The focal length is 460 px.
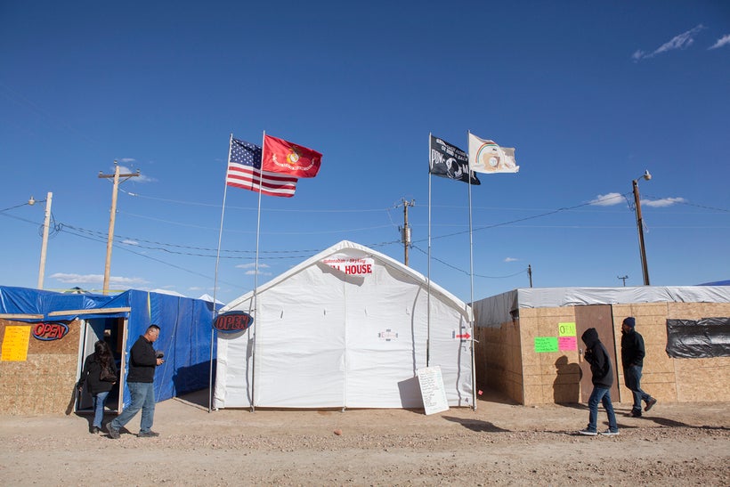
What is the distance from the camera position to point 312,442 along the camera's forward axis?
7.71 m

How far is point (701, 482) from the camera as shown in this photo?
5.41m

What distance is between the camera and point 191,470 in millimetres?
6094

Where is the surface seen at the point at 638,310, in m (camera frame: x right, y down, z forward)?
(6.69, 1.63, 11.26)

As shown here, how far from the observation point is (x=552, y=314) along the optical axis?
36.3 feet

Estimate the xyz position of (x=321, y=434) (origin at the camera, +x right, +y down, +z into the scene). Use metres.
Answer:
(-0.78, 3.48, 8.37)

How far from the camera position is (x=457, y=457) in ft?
21.6

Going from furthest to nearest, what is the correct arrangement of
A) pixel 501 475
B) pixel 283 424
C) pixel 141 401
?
pixel 283 424
pixel 141 401
pixel 501 475

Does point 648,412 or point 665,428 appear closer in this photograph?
point 665,428

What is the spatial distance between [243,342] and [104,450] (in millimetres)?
3895

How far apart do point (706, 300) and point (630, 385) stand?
393cm

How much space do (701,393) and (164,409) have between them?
12.8 m

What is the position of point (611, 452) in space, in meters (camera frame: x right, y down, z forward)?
(3.56, 3.03, 6.66)

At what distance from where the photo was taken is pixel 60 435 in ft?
27.0

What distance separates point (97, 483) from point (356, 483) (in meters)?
3.16

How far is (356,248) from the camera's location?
1104 cm

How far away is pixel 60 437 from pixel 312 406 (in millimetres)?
4858

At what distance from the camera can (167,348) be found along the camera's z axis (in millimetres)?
12344

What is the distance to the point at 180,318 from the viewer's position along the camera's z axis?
13.1 metres

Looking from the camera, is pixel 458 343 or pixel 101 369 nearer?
pixel 101 369

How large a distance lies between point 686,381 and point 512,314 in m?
4.32

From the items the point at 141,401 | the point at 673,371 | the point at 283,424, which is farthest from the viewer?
the point at 673,371

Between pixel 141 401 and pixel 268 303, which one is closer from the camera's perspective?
pixel 141 401
